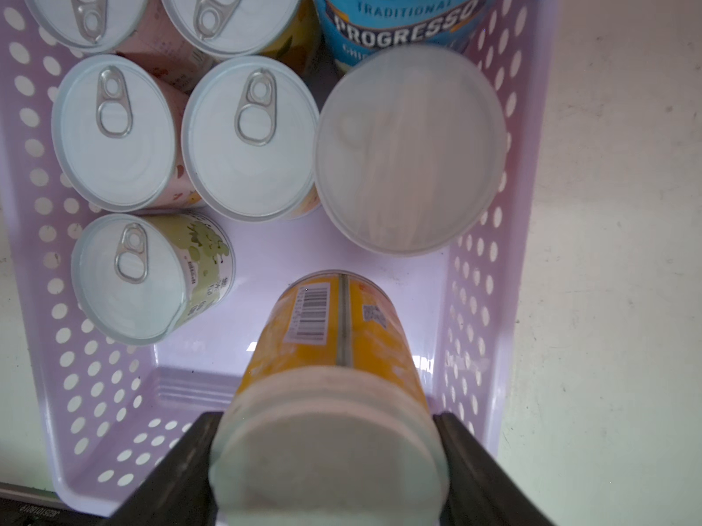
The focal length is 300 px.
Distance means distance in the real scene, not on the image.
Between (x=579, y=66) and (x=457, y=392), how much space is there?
0.659 ft

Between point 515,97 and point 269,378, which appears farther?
point 515,97

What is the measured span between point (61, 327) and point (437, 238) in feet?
0.75

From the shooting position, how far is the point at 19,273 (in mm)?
154

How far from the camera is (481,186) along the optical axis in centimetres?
12.4

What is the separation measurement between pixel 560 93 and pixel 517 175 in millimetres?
110

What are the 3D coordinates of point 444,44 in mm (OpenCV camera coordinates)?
(38, -84, 123)

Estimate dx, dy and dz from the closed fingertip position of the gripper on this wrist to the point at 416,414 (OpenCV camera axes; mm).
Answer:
(21, -17, -24)

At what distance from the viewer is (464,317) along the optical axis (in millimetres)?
187

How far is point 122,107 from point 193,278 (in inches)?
3.77

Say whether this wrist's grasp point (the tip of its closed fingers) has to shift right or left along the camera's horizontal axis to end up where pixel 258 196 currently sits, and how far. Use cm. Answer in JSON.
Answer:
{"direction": "left", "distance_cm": 4.5}

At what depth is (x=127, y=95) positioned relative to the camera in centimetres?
15.2

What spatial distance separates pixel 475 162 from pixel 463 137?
0.41 inches

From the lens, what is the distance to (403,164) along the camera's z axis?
4.86 inches

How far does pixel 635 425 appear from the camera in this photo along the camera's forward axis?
0.736 feet

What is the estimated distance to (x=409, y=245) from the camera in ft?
0.43

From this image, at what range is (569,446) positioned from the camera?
9.10 inches

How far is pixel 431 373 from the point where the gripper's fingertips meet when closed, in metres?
0.15

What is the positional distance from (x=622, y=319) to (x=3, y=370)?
1.743 ft

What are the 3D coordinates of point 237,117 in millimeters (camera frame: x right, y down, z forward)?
(-59, -70, 148)

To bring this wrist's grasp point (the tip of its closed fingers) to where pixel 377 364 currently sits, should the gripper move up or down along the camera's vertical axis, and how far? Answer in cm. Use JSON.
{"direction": "up", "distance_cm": 2.6}

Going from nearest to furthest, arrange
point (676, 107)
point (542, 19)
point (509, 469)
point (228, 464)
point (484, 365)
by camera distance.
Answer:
point (228, 464)
point (542, 19)
point (484, 365)
point (676, 107)
point (509, 469)

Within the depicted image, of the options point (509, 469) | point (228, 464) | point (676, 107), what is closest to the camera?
point (228, 464)

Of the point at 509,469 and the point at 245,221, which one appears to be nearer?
the point at 245,221

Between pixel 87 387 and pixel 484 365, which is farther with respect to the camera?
pixel 87 387

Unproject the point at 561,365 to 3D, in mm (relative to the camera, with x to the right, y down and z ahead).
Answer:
(150, 68, 221)

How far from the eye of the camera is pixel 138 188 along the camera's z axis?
0.528 ft
